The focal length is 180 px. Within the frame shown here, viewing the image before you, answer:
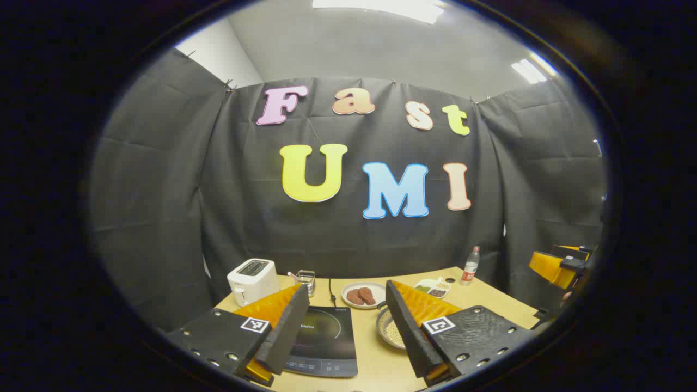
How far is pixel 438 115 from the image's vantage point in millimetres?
947

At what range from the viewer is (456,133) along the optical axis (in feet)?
3.117

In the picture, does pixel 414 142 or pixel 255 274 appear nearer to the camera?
pixel 255 274

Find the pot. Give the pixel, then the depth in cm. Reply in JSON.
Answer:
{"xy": [388, 328], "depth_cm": 43.6}

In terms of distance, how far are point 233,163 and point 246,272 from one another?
2.339 feet

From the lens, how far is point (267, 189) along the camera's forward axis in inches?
34.30

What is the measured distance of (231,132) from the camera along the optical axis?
2.797 feet

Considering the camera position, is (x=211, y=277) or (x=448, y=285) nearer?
(x=448, y=285)

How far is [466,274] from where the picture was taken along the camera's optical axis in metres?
0.660

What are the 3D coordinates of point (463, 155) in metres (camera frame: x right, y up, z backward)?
(0.769, 0.344, -0.949)

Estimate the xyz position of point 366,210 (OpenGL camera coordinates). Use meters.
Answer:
(0.093, -0.062, -0.914)

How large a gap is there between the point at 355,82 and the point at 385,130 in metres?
0.480

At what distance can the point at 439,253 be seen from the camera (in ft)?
3.075

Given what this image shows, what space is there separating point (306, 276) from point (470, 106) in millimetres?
1773

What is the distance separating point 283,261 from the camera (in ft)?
2.881

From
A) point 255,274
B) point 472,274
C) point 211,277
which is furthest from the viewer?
point 211,277

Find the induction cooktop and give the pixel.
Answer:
[325,340]

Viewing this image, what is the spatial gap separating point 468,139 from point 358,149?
81.7 centimetres

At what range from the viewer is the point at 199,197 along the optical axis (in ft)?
2.629
